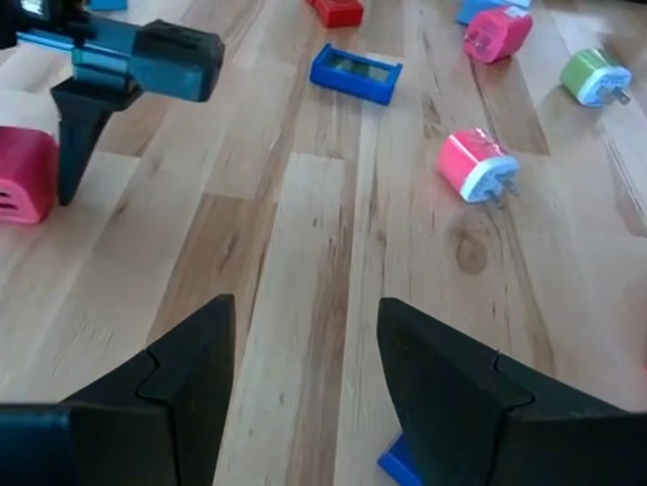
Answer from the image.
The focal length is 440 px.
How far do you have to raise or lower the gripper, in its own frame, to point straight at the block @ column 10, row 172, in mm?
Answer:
up: 18mm
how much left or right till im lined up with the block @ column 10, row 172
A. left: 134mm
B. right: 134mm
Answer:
A. left: 134mm
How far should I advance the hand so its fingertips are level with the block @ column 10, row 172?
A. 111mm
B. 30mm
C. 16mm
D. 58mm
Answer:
A. 111mm
